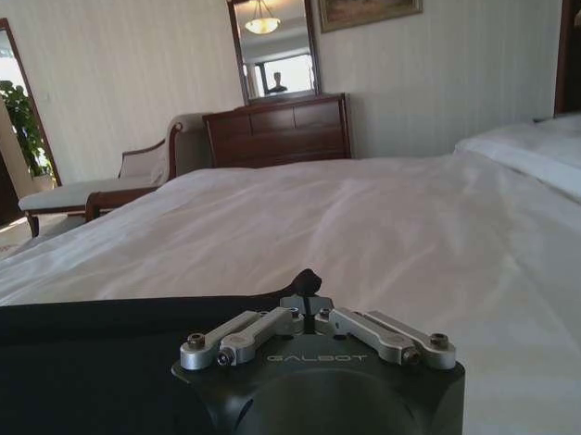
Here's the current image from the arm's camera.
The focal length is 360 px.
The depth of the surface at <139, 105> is 3.58m.
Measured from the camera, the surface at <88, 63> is 3.57m away.
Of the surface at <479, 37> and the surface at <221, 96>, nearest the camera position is the surface at <479, 37>.
